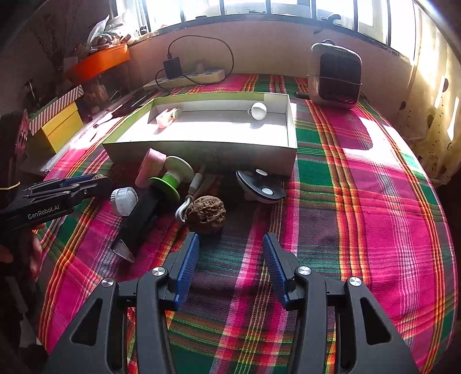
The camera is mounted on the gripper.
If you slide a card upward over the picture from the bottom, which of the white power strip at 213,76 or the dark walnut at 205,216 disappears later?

the white power strip

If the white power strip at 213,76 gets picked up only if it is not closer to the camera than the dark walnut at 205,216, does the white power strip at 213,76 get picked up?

yes

